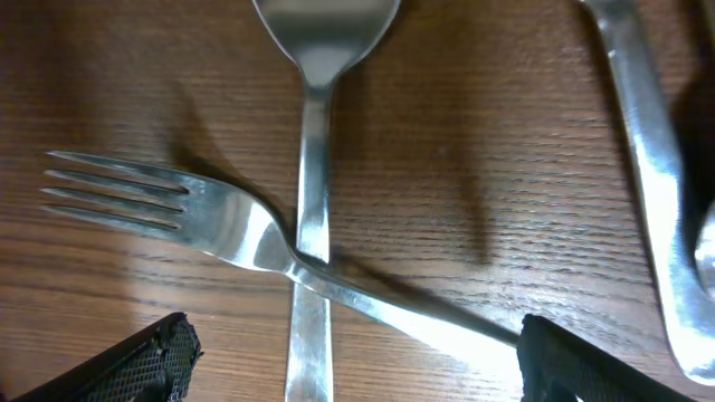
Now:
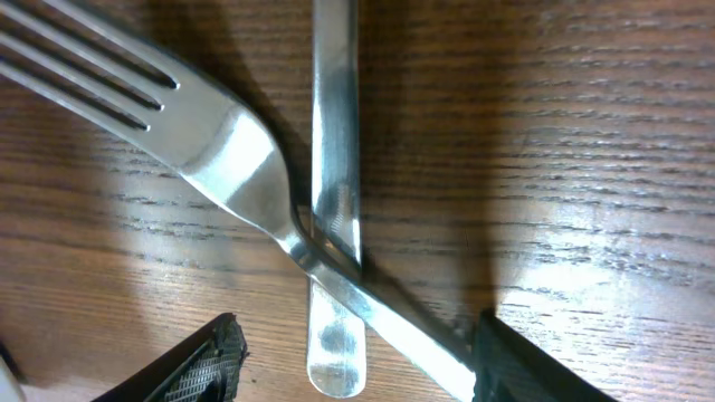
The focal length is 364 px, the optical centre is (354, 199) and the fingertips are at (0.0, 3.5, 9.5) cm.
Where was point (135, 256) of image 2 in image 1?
[148, 303]
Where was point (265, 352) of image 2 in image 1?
[250, 385]
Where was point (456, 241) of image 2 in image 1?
[397, 289]
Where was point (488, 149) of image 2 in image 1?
[414, 226]
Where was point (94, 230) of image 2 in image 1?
[116, 282]
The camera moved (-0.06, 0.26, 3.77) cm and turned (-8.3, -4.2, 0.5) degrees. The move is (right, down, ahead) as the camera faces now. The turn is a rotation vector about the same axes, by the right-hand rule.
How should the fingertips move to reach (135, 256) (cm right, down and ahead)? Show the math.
Same point in image 1: (148, 303)
Lens distortion: small
Without the rotation = (148, 303) rotated by (8.3, 4.2, -0.5) degrees = (188, 247)
Disparity in x = 188 - 135 = 53 px
Pixels from centre = 188 - 354 = -166 px
Depth = (focal length * move right - pixels from centre * move ahead) / disparity = (364 * (-0.06) - (-166) * 3.77) / 53 = (-21.84 - (-625.82)) / 53 = 603.98 / 53 = 11.4 cm
Right of the camera = (x - centre x) * depth / focal length = (135 - 354) * 11.4 / 364 = -6.9 cm
Down from the camera = (y - centre y) * depth / focal length = (256 - 199) * 11.4 / 364 = 1.8 cm
Offset = (right, down, depth) - fingertips = (-6.9, 1.8, 11.4) - (0.0, 3.5, 9.5) = (-6.9, -1.7, 1.9) cm
Between the fingers? no
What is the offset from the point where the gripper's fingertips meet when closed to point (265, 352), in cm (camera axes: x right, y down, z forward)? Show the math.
Same point in image 1: (250, 385)
Lens distortion: small
Without the rotation = (250, 385) rotated by (8.3, 4.2, -0.5) degrees = (285, 321)
Disparity in y = 321 - 352 = -31 px
Pixels from centre = 321 - 199 = 122 px
Depth = (focal length * move down - pixels from centre * move ahead) / disparity = (364 * 0.26 - 122 * 3.77) / (-31) = (94.64 - 459.94) / (-31) = -365.3 / (-31) = 11.8 cm
Right of the camera = (x - centre x) * depth / focal length = (265 - 354) * 11.8 / 364 = -2.9 cm
Down from the camera = (y - centre y) * depth / focal length = (352 - 199) * 11.8 / 364 = 5.0 cm
Offset = (right, down, depth) - fingertips = (-2.9, 5.0, 11.8) - (0.0, 3.5, 9.5) = (-2.9, 1.5, 2.3) cm
Between the fingers? no
